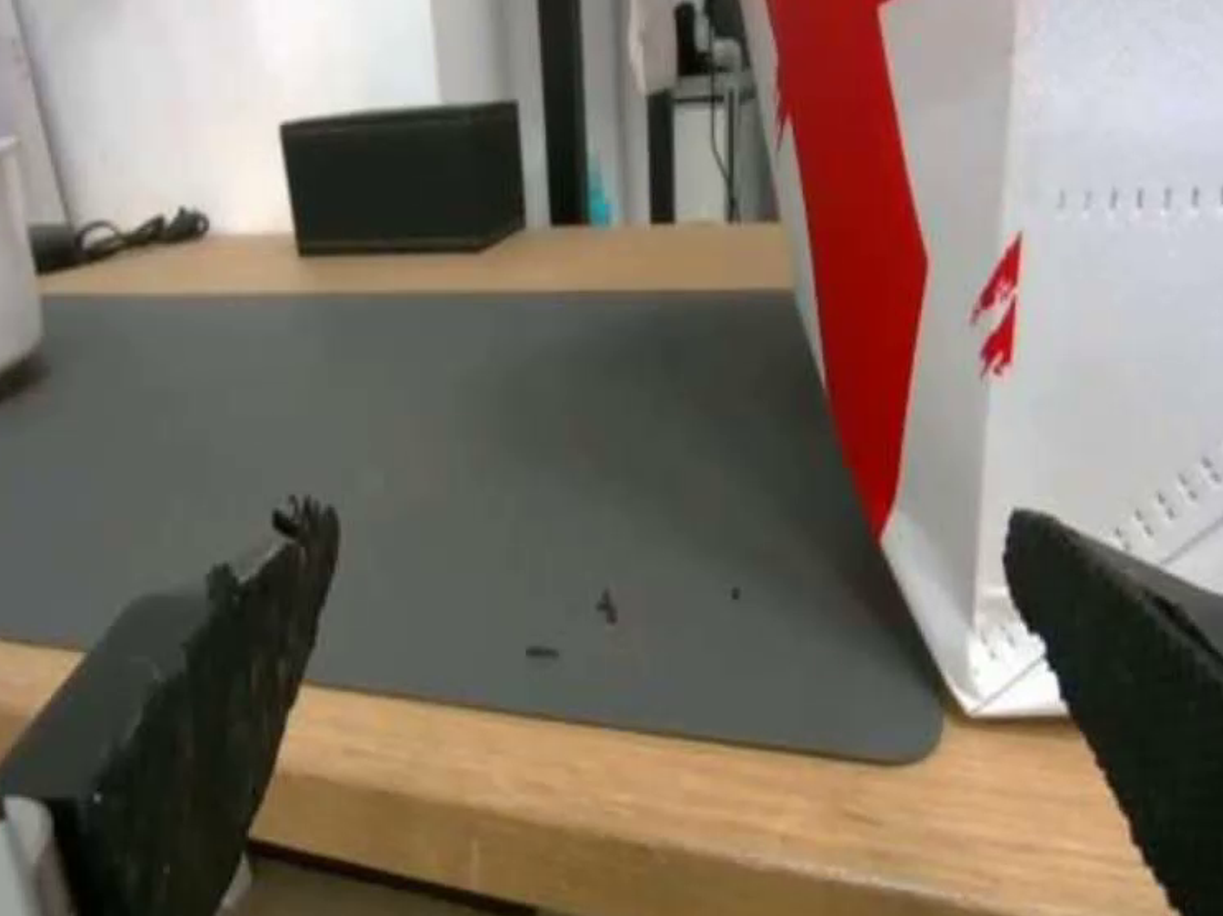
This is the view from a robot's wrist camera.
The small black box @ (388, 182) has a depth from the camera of 759 mm.
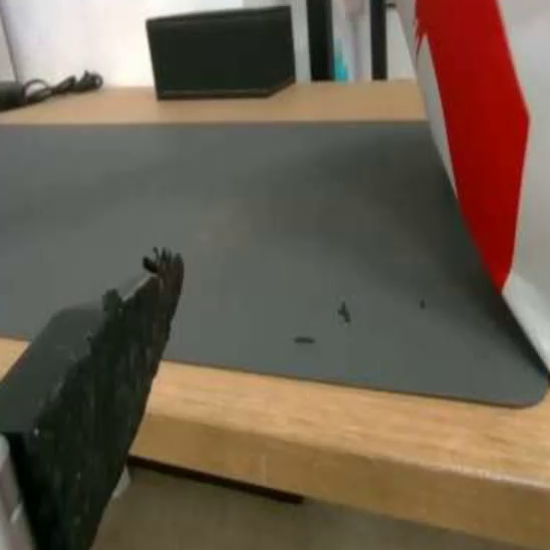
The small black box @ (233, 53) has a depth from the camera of 750 mm.
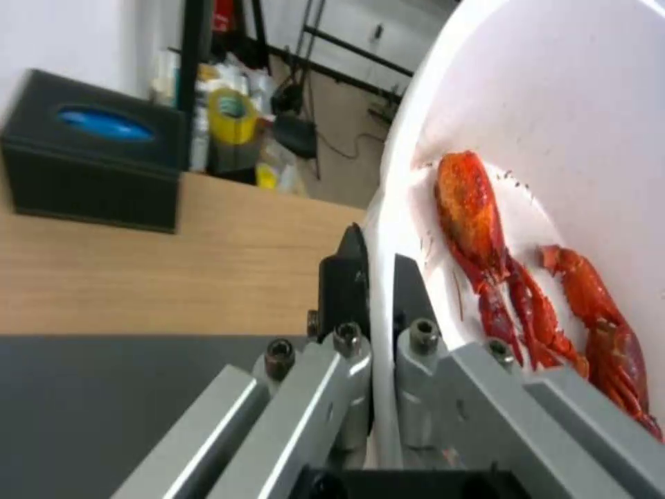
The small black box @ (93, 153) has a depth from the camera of 433 mm.
